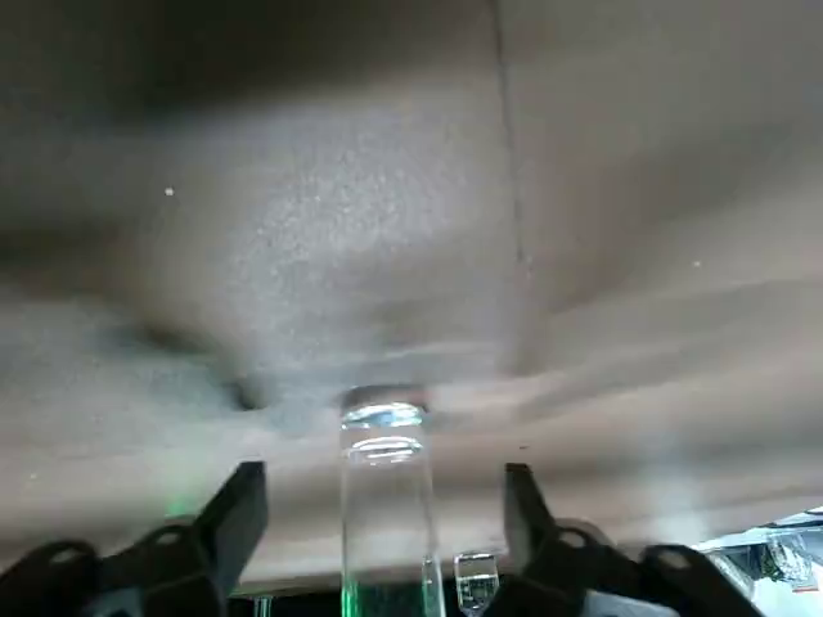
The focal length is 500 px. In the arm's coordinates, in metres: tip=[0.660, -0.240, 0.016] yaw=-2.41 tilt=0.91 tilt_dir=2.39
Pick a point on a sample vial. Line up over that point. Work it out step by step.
Sample vial: pixel (382, 444)
Where the gripper would land: (383, 426)
Error right in the image ≈ -0.001 m
Error up in the image ≈ 0.016 m, after correcting for the viewing angle (in raw pixels, the point is below the landing spot)
Image right, in the arm's axes = (cos(yaw), sin(yaw)) = (cos(-2.41), sin(-2.41)) = (-0.744, -0.668)
Image up, in the arm's axes = (-sin(yaw), cos(yaw)) = (0.668, -0.744)
Move = error right * image right + error up * image up = -0.001 * (-0.744, -0.668) + 0.016 * (0.668, -0.744) = (0.011, -0.011) m
Target = tip + move = (0.660, -0.240) + (0.011, -0.011) = (0.671, -0.251) m
Length of the move = sqrt(0.011^2 + (-0.011)^2) = 0.016 m
Already lined up (within 0.02 m)? 0.016 < 0.02, so yes
